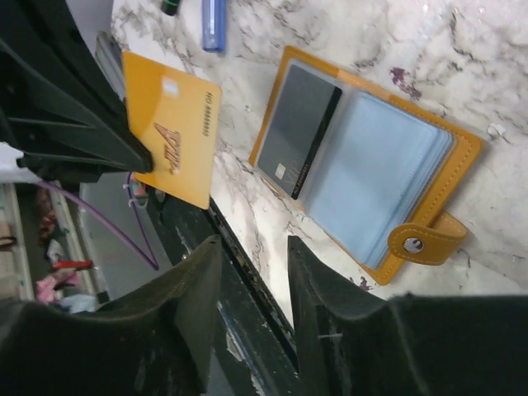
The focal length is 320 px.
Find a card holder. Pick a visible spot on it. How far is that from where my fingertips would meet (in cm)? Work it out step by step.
Where the fingertips would meet: at (253, 242), depth ≈ 14.9 cm
Card holder: at (431, 150), depth ≈ 16.8 cm
Ahead = object depth - fingertip depth = 16.8 - 14.9 = 1.9 cm
Right of the fingertips ≈ 9.2 cm
Down from the fingertips ≈ -4.6 cm
Total distance = √(ahead² + right² + down²) = √(1.9² + 9.2² + (-4.6)²) = 10.5 cm
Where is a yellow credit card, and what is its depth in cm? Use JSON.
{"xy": [173, 106], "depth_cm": 16.2}
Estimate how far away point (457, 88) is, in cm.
16.4
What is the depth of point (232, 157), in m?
0.323
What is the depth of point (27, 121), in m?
0.182
